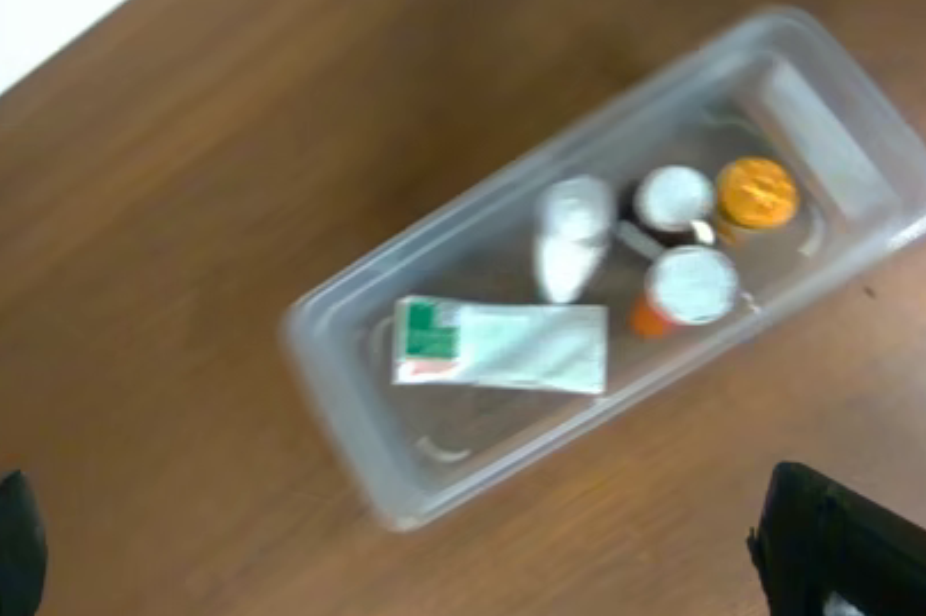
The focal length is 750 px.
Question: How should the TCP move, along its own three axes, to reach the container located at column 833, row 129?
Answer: Right: 23.1 centimetres / down: 4.9 centimetres / forward: 31.9 centimetres

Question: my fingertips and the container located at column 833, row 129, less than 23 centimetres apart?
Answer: No

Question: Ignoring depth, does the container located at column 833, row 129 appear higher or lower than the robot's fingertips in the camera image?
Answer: Higher

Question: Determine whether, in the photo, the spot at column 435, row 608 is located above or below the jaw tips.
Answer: Below

